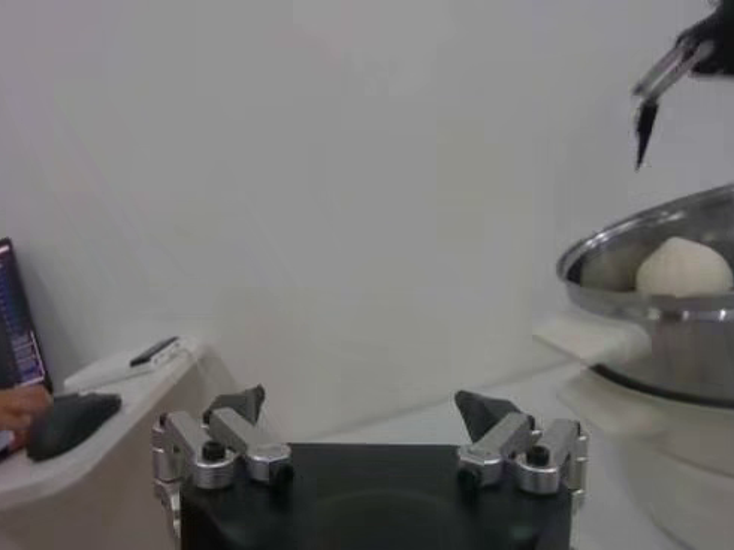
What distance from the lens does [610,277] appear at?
0.489 metres

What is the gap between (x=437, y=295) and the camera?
2.382ft

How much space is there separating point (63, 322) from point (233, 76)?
46.9 cm

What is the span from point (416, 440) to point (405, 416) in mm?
70

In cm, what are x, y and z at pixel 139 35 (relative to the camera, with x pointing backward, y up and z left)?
(-67.1, 33.6, 31.9)

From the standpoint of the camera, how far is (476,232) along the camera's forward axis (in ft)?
2.318

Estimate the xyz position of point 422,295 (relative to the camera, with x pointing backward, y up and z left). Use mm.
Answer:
(-727, -30, -80)

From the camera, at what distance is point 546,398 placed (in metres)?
0.671

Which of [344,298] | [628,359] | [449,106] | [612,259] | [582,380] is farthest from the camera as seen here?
[344,298]

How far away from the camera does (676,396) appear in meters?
0.329

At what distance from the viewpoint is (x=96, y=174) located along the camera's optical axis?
711 millimetres

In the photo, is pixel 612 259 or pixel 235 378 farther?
pixel 235 378

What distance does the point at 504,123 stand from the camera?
0.674m

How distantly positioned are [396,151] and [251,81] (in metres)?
0.224

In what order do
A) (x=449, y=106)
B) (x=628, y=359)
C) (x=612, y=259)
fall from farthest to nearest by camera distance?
1. (x=449, y=106)
2. (x=612, y=259)
3. (x=628, y=359)

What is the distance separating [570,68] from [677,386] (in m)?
0.479

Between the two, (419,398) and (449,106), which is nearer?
(449,106)

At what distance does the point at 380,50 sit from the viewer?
66.2cm

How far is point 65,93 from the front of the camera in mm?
690

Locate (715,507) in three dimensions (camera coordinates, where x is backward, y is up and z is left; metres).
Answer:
(-0.349, -0.161, -0.241)

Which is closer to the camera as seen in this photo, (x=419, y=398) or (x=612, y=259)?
(x=612, y=259)

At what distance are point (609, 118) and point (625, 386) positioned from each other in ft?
1.428

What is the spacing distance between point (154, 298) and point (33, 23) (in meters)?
0.427
